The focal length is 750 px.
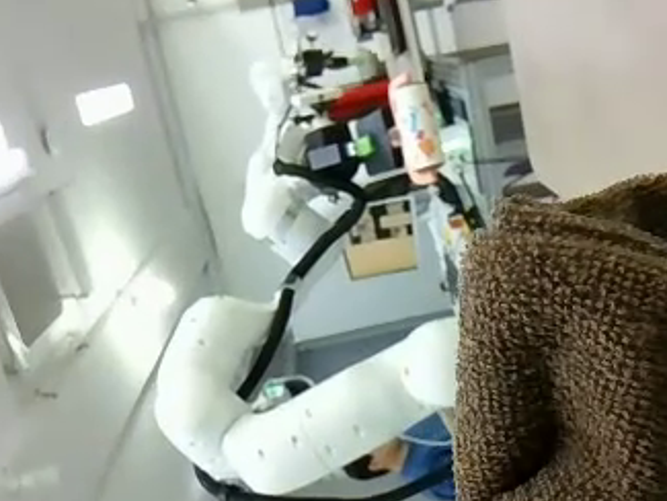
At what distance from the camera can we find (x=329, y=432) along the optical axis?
0.855 metres

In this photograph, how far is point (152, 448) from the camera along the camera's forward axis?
3.828m

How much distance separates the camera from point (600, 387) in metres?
0.099

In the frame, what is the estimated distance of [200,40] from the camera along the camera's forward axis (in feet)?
19.185

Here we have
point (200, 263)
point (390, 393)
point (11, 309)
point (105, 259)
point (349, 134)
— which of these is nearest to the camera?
point (390, 393)

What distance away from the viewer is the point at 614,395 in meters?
0.098

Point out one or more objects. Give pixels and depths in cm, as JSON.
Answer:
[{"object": "brown cloth", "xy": [659, 387], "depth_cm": 9.5}]

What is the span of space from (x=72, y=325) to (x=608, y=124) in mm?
3090

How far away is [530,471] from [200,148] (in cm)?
598.8

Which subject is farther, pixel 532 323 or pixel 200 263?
pixel 200 263

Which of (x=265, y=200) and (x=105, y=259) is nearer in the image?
(x=265, y=200)

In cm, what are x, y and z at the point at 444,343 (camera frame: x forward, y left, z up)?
(84.6, -12.7, -10.6)

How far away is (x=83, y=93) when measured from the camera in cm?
420.4

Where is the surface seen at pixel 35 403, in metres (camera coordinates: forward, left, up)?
(2.817, 1.205, -0.589)

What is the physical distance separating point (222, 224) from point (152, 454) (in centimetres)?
254.8

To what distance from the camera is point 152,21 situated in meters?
5.821

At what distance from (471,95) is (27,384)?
199.5 centimetres

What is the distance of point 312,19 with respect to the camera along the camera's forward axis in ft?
18.904
